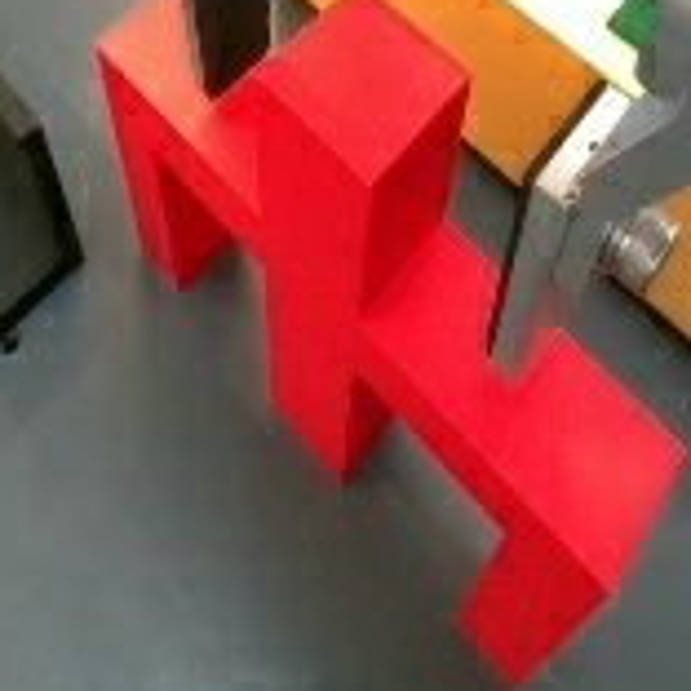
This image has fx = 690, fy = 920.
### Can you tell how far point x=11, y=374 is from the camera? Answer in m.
0.212 m

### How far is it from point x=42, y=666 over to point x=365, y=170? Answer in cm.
13.4 cm

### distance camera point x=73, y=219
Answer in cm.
23.6 cm

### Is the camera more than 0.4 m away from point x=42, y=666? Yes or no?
no

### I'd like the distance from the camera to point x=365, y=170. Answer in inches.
4.8 in

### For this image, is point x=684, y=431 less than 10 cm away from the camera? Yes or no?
no

